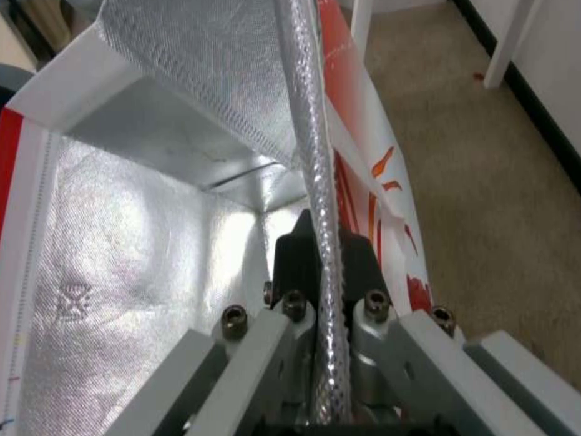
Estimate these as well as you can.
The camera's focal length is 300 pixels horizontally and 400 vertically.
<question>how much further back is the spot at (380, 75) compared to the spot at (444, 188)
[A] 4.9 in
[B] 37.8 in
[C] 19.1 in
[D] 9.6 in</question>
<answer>D</answer>
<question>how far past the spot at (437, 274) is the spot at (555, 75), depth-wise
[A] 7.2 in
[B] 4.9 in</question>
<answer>B</answer>
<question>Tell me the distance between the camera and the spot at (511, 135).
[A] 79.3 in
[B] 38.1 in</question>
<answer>B</answer>
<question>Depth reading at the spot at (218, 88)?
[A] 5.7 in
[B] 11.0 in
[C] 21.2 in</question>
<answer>A</answer>
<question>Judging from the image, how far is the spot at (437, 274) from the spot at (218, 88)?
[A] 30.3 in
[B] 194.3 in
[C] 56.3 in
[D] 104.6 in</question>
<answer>A</answer>
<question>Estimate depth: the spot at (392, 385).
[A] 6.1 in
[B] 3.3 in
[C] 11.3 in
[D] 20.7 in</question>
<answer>B</answer>
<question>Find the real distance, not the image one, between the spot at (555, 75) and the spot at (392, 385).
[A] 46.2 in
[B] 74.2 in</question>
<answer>A</answer>
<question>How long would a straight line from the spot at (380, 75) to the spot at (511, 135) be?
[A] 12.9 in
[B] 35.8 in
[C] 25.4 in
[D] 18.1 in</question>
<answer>D</answer>
